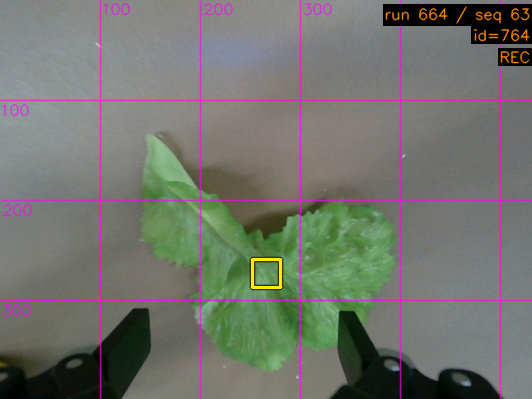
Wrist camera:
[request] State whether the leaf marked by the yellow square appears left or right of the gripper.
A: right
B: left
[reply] A: right
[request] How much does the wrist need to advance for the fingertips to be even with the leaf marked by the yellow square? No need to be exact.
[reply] 1 inch
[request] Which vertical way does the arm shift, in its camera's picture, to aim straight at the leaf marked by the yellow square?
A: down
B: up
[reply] B: up
